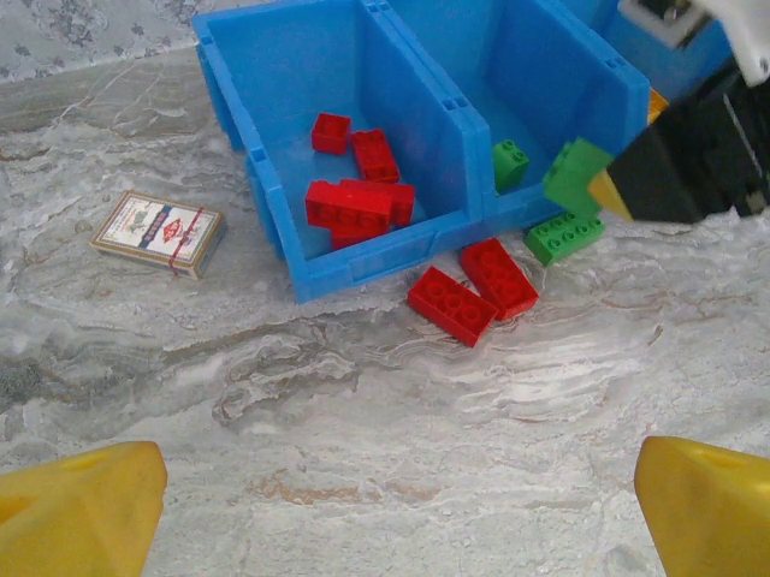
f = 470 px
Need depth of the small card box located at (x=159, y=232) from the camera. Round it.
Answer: Somewhere near 38cm.
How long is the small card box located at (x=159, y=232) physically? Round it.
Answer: Maybe 9cm.
